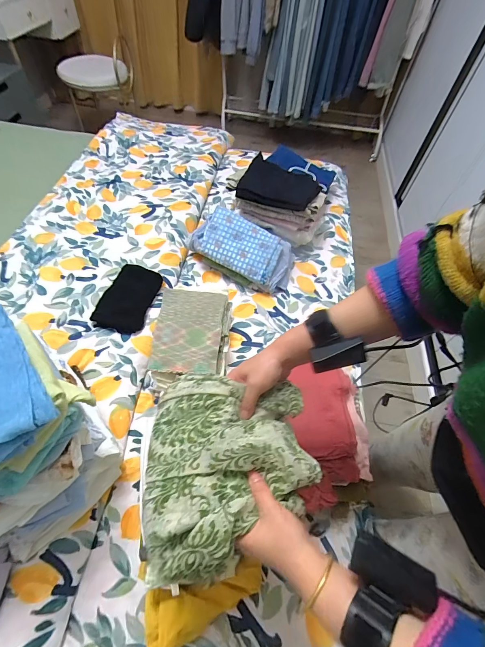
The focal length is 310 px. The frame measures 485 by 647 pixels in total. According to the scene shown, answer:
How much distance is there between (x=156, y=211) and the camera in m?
1.008

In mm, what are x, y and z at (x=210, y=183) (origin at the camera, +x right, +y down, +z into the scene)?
(-118, -513, 1142)

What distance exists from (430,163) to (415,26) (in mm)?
888

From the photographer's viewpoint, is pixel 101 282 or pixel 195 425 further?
pixel 101 282

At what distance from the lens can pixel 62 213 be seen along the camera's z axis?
0.956m

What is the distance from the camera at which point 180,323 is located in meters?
0.711

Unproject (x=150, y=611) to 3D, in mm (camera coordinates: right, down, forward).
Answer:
(-140, 438, 476)

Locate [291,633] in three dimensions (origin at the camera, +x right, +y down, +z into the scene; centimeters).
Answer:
(7.9, 50.1, 50.4)

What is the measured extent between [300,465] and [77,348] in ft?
1.915

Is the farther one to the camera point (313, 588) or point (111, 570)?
point (111, 570)

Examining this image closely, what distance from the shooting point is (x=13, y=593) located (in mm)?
484

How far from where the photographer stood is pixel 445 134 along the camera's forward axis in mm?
1549

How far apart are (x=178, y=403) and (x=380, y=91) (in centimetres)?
242.0

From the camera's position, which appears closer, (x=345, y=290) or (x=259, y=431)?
(x=259, y=431)

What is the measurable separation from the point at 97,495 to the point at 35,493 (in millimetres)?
130

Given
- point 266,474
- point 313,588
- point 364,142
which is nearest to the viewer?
point 313,588

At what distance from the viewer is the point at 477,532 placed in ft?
1.385

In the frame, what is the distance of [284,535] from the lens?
0.326 m

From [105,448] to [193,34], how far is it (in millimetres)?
2082

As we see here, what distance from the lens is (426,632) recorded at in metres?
0.232

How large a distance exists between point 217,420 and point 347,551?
16.27 inches

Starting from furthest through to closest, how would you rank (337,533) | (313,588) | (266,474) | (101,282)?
(101,282) > (337,533) > (266,474) > (313,588)

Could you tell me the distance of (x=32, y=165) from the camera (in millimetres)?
1094
